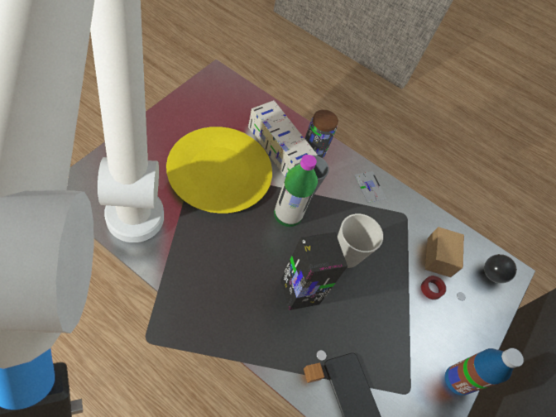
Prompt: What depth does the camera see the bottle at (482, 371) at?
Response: 34.2 inches

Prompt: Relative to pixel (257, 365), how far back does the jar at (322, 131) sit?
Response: 7.9 inches

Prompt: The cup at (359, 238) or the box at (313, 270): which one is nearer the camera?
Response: the box

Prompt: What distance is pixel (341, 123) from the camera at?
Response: 85.3 inches

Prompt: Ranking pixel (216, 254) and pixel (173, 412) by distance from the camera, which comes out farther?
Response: pixel (173, 412)

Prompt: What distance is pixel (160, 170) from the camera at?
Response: 44.2 inches

